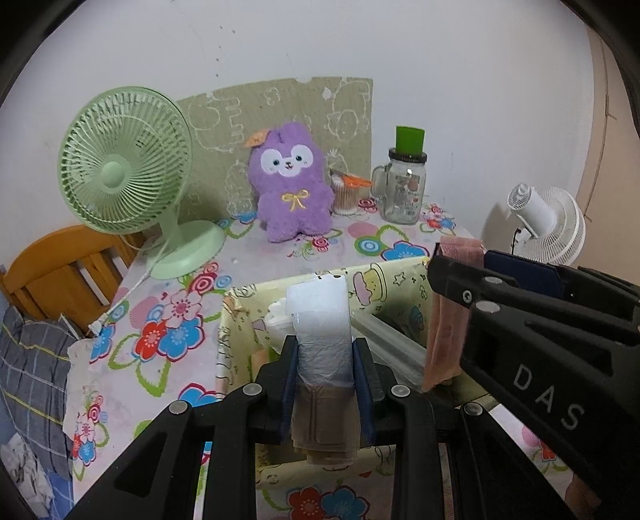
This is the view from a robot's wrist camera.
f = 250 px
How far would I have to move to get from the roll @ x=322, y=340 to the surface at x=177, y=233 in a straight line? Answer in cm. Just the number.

39.4

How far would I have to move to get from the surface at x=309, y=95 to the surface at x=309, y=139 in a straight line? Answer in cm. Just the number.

10.0

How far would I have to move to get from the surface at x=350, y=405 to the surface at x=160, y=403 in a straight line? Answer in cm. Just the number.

24.4

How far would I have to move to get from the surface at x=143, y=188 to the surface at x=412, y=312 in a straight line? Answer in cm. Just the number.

35.6

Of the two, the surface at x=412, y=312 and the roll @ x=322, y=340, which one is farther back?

surface at x=412, y=312

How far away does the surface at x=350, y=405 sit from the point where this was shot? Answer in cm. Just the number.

9.4

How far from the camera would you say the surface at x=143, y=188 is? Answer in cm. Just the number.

23.4

